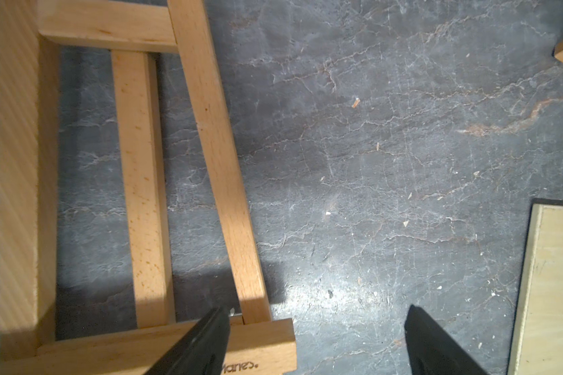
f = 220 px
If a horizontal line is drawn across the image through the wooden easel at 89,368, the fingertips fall above it.
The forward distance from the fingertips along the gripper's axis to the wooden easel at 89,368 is 0.007 metres.
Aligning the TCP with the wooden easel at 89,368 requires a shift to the left.
